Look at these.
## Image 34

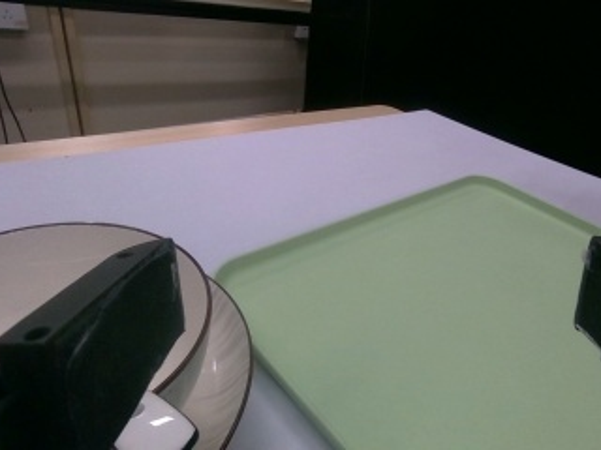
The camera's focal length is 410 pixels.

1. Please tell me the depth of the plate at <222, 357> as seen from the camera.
From where the picture was taken, the plate at <222, 357> is about 20.6 centimeters away.
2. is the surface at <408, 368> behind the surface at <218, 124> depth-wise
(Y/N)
N
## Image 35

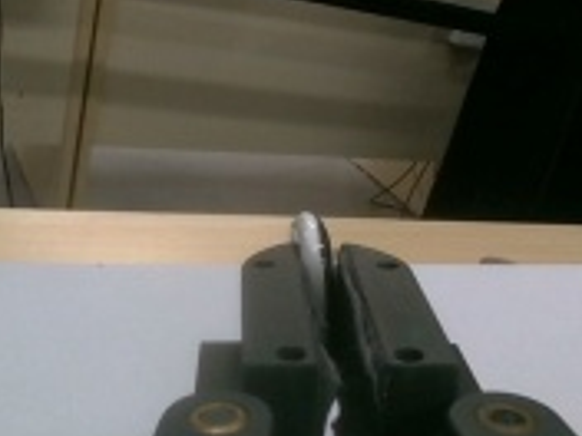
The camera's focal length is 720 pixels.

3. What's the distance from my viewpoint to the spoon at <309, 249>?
The depth of the spoon at <309, 249> is 11.4 centimeters.
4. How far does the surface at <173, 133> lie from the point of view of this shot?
The distance between the lens and the surface at <173, 133> is 164.6 centimeters.
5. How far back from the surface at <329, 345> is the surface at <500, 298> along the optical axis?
The surface at <500, 298> sits deeper in the scene than the surface at <329, 345>, by 41.5 centimeters.
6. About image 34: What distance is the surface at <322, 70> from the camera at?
The range from the camera to the surface at <322, 70> is 153.4 centimeters.
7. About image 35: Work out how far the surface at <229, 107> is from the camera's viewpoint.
From where the picture was taken, the surface at <229, 107> is about 168.4 centimeters away.
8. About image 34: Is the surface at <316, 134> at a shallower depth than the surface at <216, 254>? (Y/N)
N
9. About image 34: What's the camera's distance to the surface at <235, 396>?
The range from the camera to the surface at <235, 396> is 18.1 centimeters.
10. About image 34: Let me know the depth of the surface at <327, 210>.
The distance from the camera to the surface at <327, 210> comes out to 39.1 centimeters.
